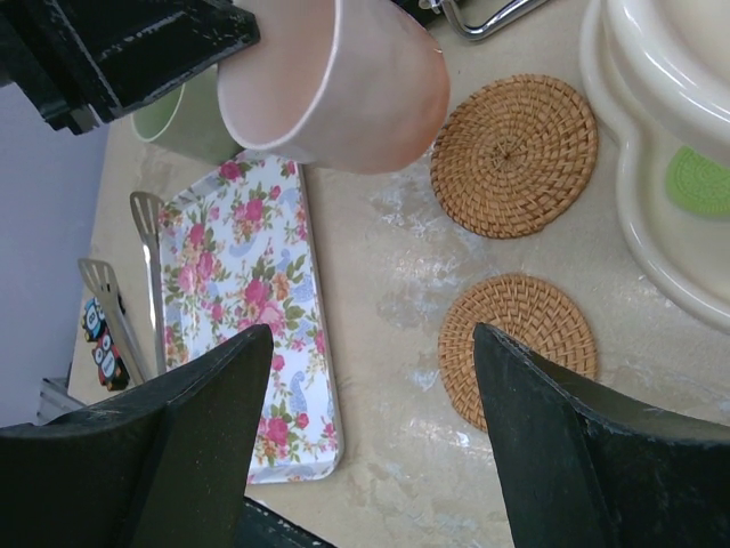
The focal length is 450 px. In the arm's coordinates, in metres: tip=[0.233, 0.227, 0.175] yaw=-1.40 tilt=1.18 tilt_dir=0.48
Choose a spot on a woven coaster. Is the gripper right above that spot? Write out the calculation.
Woven coaster: pixel (518, 303)
Going straight down, the gripper lands at: (524, 352)
Error right in the picture ≈ 0.000 m
Error up in the picture ≈ 0.029 m
Picture right, in the arm's axes = (cos(yaw), sin(yaw)) = (cos(-1.40), sin(-1.40)) = (0.170, -0.985)
Picture up, in the arm's axes = (-sin(yaw), cos(yaw)) = (0.985, 0.170)
Move = error right * picture right + error up * picture up = 0.000 * (0.170, -0.985) + 0.029 * (0.985, 0.170) = (0.029, 0.005) m
Target = tip + move = (0.233, 0.227) + (0.029, 0.005) = (0.262, 0.232) m
Distance to move = sqrt(0.029^2 + 0.005^2) = 0.029 m
Lined up (within 0.02 m)? 0.029 >= 0.02, so no
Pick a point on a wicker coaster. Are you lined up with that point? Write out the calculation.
Wicker coaster: pixel (513, 160)
Going straight down, the gripper lands at: (524, 352)
Error right in the picture ≈ 0.004 m
Error up in the picture ≈ 0.120 m
Picture right, in the arm's axes = (cos(yaw), sin(yaw)) = (cos(-1.40), sin(-1.40)) = (0.170, -0.985)
Picture up, in the arm's axes = (-sin(yaw), cos(yaw)) = (0.985, 0.170)
Move = error right * picture right + error up * picture up = 0.004 * (0.170, -0.985) + 0.120 * (0.985, 0.170) = (0.119, 0.016) m
Target = tip + move = (0.233, 0.227) + (0.119, 0.016) = (0.352, 0.243) m
Distance to move = sqrt(0.119^2 + 0.016^2) = 0.120 m
Lined up (within 0.02 m)? 0.120 >= 0.02, so no
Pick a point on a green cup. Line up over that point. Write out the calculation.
Green cup: pixel (184, 122)
Going straight down, the gripper lands at: (524, 352)
Error right in the picture ≈ -0.245 m
Error up in the picture ≈ 0.194 m
Picture right, in the arm's axes = (cos(yaw), sin(yaw)) = (cos(-1.40), sin(-1.40)) = (0.170, -0.985)
Picture up, in the arm's axes = (-sin(yaw), cos(yaw)) = (0.985, 0.170)
Move = error right * picture right + error up * picture up = -0.245 * (0.170, -0.985) + 0.194 * (0.985, 0.170) = (0.149, 0.274) m
Target = tip + move = (0.233, 0.227) + (0.149, 0.274) = (0.382, 0.501) m
Distance to move = sqrt(0.149^2 + 0.274^2) = 0.312 m
Lined up before moving (within 0.02 m)? 0.312 >= 0.02, so no
